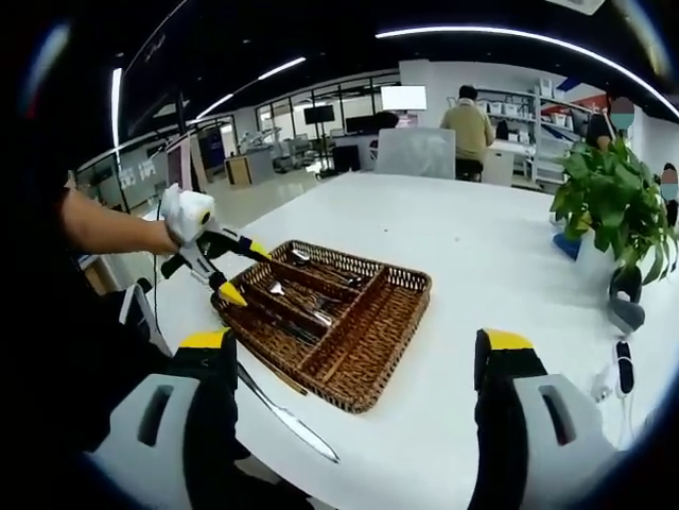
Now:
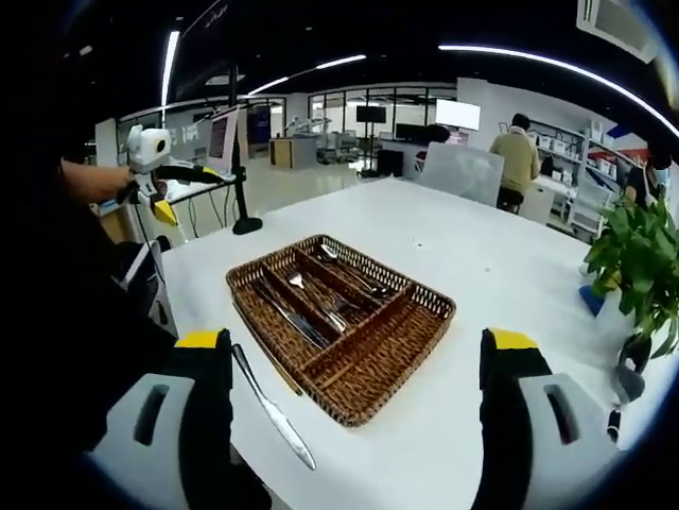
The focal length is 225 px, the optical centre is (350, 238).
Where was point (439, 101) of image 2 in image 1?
[384, 88]
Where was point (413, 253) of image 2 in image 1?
[381, 239]
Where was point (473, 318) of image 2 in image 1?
[452, 290]
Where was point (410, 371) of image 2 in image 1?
[400, 347]
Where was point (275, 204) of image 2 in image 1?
[241, 222]
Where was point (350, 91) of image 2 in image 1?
[295, 96]
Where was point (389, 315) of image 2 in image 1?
[370, 300]
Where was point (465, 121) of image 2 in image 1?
[412, 103]
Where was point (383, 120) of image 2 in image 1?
[332, 118]
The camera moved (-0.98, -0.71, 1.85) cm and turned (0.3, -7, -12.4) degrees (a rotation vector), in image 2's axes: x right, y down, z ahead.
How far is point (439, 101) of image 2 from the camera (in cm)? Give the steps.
Same point in image 1: (384, 88)
Lens distortion: too large to triangulate
Depth by eye ≈ 248.6 cm
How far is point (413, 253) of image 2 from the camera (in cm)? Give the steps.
Same point in image 1: (381, 239)
Lens distortion: small
With the camera's turn undone = (381, 239) rotated by (-0.3, 7, 12.4) degrees = (408, 250)
Disparity in x = 408 − 413 = -5 px, too small to triangulate
Depth by eye ≈ 56.4 cm
